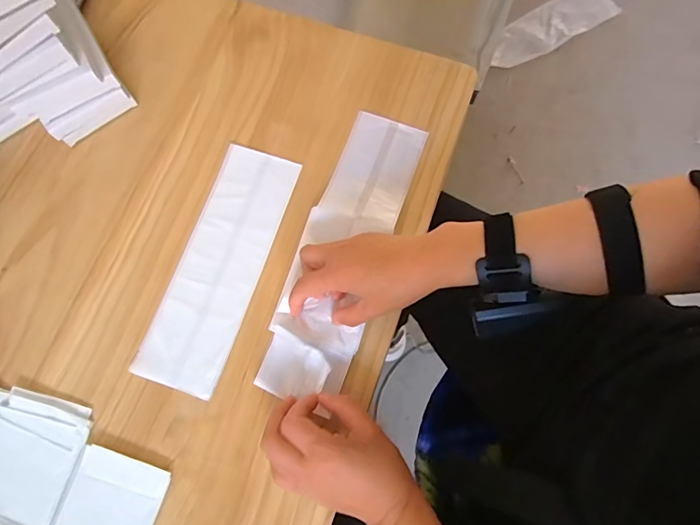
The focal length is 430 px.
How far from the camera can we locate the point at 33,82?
14.87 inches

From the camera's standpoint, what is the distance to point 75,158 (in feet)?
1.51

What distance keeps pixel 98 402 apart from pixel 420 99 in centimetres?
44.9

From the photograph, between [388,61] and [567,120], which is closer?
[388,61]

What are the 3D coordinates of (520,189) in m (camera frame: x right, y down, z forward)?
(0.394, -0.170, 1.030)

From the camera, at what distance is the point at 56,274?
0.43 metres

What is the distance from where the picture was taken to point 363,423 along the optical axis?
1.152 feet

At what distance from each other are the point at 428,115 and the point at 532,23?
911mm

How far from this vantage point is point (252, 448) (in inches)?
15.06

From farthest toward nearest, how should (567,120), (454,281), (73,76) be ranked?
1. (567,120)
2. (73,76)
3. (454,281)

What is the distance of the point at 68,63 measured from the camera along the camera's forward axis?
38.7cm

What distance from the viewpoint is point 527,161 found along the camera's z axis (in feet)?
3.47

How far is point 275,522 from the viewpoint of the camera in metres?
0.37

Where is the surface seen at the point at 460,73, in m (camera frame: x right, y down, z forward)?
(0.123, -0.211, 0.495)

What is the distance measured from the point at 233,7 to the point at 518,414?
21.91 inches

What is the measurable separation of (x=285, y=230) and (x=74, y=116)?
24.5cm

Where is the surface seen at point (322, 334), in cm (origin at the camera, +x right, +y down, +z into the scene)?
(-2.6, 6.7, 40.4)

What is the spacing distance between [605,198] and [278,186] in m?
0.29

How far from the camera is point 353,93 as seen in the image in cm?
48.4

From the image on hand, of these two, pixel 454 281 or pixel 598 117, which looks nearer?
pixel 454 281

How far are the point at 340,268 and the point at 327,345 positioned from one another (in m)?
0.08

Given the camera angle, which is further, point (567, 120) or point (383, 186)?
point (567, 120)

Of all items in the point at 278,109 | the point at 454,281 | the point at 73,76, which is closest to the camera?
the point at 454,281
